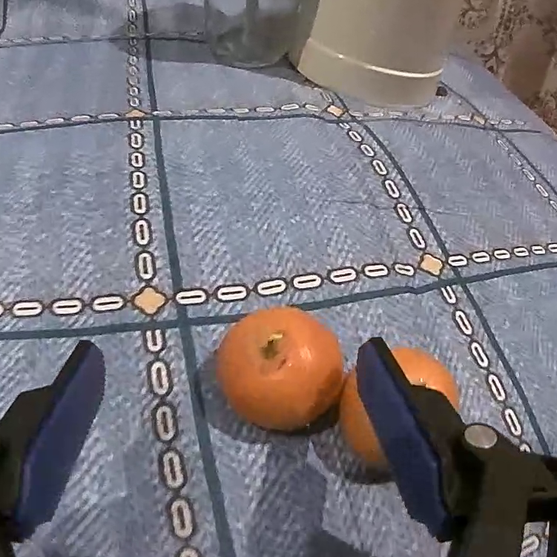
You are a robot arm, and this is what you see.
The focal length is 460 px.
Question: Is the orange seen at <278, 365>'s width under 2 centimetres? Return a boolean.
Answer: False

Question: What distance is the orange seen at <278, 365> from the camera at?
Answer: 0.124 metres.

